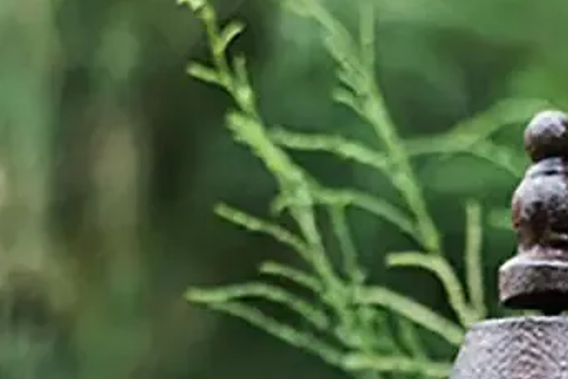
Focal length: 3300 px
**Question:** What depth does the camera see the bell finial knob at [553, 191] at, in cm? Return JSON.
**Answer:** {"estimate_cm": 83.7}

